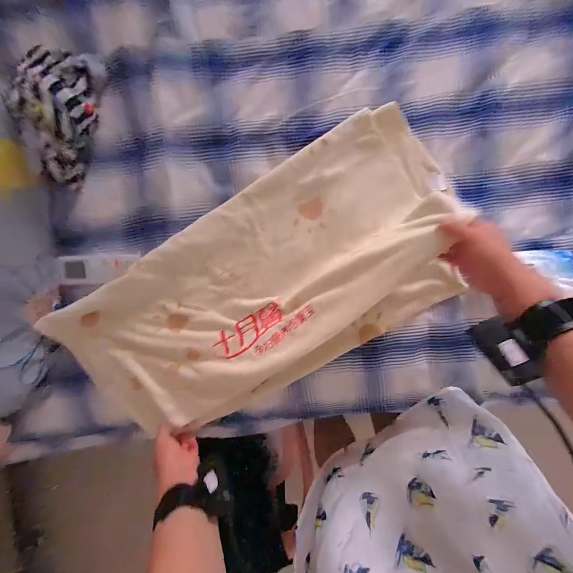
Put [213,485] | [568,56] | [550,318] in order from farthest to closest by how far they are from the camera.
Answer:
[568,56] → [213,485] → [550,318]

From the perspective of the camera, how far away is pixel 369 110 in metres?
0.492

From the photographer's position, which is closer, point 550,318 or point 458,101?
point 550,318

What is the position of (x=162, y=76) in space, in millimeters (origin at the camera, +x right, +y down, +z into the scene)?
(-214, -361, 506)

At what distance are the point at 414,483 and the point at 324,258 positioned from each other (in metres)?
0.401

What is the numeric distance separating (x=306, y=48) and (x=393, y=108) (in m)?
0.183

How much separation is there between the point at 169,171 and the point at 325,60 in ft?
1.092

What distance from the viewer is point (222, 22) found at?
1.662ft

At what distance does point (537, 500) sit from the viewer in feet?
1.218

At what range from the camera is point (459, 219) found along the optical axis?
38.2 cm

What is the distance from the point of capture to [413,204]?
49.5 cm

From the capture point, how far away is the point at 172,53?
502 mm

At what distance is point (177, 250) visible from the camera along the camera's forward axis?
52.2 centimetres

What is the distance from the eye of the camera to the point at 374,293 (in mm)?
450

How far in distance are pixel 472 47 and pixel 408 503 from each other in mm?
758

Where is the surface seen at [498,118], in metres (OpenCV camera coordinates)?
(0.364, -0.288, 0.505)

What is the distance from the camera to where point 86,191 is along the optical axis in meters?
0.516

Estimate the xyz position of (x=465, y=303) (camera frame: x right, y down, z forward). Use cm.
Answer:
(31.7, 2.9, 52.2)

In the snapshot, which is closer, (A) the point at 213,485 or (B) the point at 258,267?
(A) the point at 213,485

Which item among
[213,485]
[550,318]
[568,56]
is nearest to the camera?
[550,318]

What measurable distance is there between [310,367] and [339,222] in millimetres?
265

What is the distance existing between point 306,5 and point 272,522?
3.621 feet

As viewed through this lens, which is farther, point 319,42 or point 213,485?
point 319,42
